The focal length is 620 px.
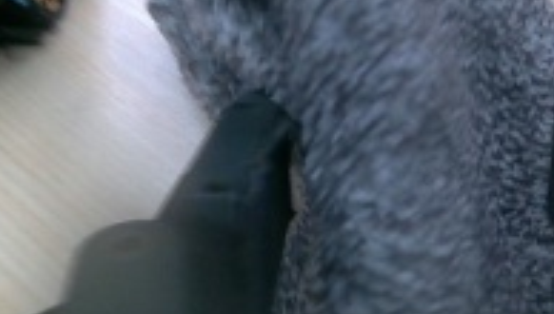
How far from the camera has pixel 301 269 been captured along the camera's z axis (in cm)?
10.6

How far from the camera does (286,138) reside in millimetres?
92

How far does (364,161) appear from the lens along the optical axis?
0.096 metres

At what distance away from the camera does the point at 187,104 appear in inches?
5.84

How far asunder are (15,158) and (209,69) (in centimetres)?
5.1

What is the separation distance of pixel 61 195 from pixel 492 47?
99 millimetres

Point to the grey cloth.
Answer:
[392,84]

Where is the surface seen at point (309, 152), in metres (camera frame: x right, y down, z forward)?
(0.005, -0.001, 0.098)

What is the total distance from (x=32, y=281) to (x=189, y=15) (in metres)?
0.064

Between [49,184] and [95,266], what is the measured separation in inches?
3.43

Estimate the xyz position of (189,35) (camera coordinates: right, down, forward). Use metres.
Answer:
(-0.019, -0.027, 0.138)

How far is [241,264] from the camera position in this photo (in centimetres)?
7.4

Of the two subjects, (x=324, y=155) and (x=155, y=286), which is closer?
(x=155, y=286)

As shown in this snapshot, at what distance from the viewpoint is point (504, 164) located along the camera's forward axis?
0.383 feet

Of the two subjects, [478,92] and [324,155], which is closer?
[324,155]

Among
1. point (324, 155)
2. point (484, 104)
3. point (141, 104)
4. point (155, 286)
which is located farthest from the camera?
point (141, 104)

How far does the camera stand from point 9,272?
141 mm

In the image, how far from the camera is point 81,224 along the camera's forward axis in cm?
14.2
